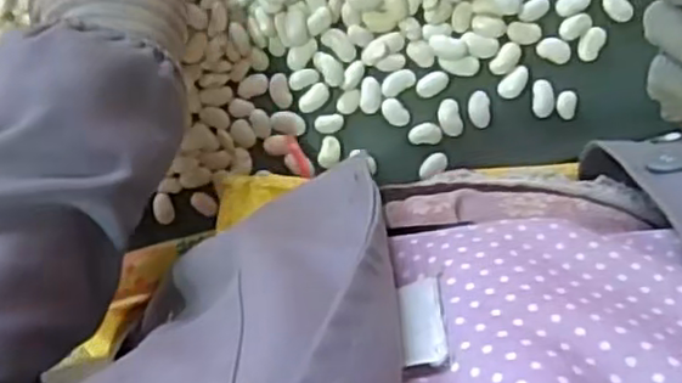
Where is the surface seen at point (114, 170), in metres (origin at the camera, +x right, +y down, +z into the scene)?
(-0.106, -0.010, 0.369)

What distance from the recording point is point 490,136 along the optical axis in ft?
1.658

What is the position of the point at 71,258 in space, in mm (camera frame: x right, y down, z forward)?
(-126, 31, 368)

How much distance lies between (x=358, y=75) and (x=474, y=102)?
0.075 m

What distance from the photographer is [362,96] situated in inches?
19.90

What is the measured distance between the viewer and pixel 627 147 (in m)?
0.360

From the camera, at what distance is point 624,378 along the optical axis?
0.645 ft

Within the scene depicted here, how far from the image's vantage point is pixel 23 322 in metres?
0.337

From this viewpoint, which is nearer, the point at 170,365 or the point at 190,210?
the point at 170,365

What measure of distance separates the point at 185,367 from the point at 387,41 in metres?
0.309

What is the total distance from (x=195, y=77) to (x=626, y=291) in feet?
1.118

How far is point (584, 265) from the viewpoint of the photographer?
9.45 inches

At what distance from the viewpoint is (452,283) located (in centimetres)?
23.6

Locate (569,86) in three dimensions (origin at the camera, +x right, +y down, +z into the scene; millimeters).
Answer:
(141, -65, 499)

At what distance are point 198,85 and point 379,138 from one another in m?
0.120

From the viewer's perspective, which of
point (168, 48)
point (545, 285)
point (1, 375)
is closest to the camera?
point (545, 285)

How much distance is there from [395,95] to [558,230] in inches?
10.29

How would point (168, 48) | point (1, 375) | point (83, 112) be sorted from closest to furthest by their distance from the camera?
point (1, 375), point (83, 112), point (168, 48)

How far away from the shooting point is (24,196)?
13.67 inches

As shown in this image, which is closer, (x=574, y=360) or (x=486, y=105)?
(x=574, y=360)

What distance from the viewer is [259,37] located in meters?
0.498

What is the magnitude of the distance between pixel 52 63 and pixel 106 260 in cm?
10.0

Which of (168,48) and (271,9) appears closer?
(168,48)
